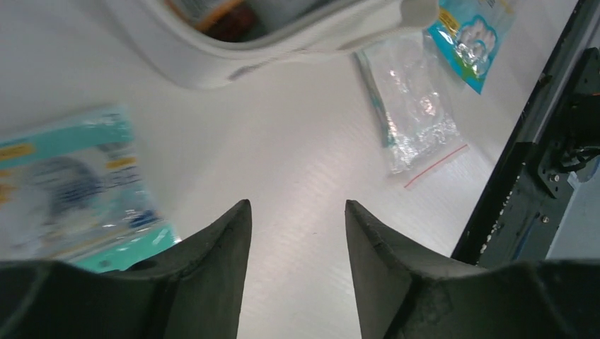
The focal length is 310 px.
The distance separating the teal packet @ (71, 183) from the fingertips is 122 mm.
